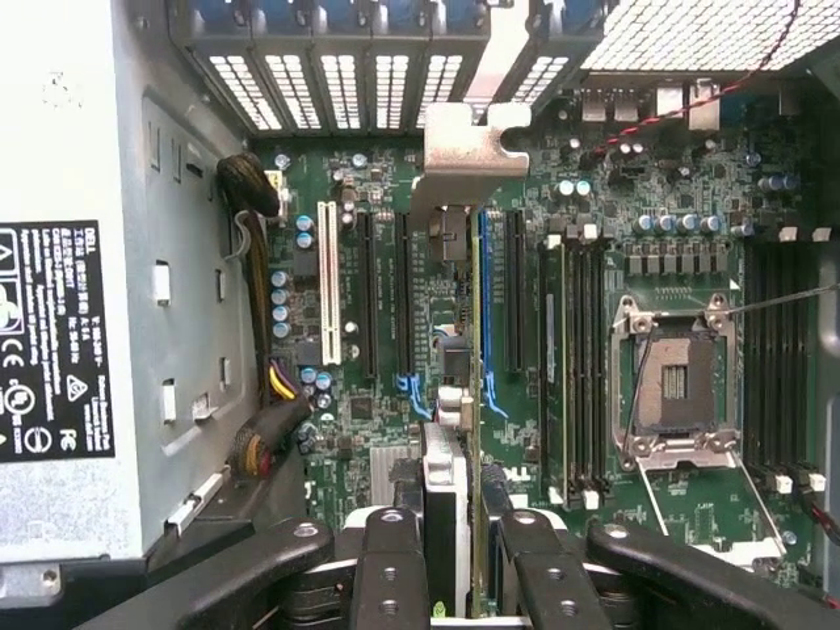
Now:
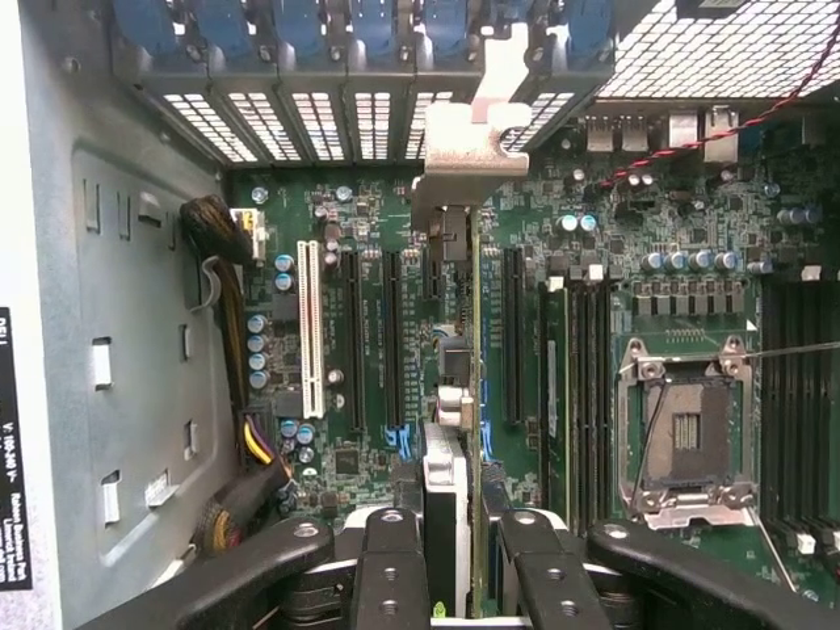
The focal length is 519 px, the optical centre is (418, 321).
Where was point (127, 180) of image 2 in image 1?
[179, 130]
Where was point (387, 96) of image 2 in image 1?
[405, 60]
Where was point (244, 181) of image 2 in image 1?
[268, 149]
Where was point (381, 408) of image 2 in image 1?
[393, 358]
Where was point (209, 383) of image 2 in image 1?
[238, 329]
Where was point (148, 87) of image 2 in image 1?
[198, 49]
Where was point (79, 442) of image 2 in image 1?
[147, 343]
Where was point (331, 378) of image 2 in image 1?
[347, 329]
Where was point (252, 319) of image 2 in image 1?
[275, 274]
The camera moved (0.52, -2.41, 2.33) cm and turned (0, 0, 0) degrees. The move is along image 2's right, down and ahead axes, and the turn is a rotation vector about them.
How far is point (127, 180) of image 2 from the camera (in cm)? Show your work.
Match in image 1: (179, 130)
Lens distortion: small
Corrected for the turn = (179, 130) rotated by (0, 0, 0) degrees = (179, 130)
Parallax in x = 179 - 127 = 52 px
Pixels from centre = 179 - 418 = -239 px
Depth = (focal length * move right - pixels from centre * move ahead) / parallax = (519 * 0.52 - (-239) * 2.33) / 52 = (269.88 - (-556.87)) / 52 = 826.75 / 52 = 15.9 cm
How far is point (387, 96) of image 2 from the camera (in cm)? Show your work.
Match in image 1: (405, 60)
Lens distortion: small
Corrected for the turn = (405, 60) rotated by (0, 0, 0) degrees = (405, 60)
Parallax in y = 60 - 96 = -36 px
Pixels from centre = 60 - 321 = -261 px
Depth = (focal length * move down - pixels from centre * move ahead) / parallax = (519 * (-2.41) - (-261) * 2.33) / (-36) = (-1250.79 - (-608.13)) / (-36) = -642.66 / (-36) = 17.9 cm
